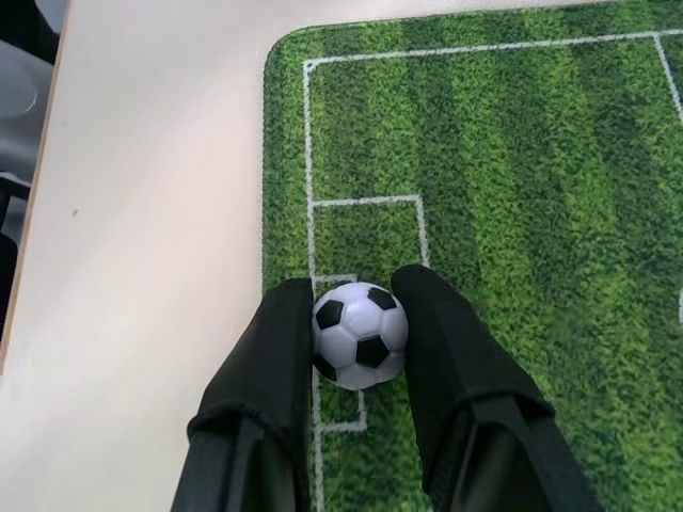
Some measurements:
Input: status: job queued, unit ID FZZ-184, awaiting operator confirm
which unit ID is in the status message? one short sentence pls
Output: The unit ID is FZZ-184.
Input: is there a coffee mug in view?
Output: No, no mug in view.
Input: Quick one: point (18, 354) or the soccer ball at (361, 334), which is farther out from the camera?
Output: point (18, 354)
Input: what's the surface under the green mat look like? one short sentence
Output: The mat lies on a smooth, off-white tabletop.
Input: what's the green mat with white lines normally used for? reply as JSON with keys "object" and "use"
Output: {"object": "green mat with white lines", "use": "serving as a miniature soccer field for play"}
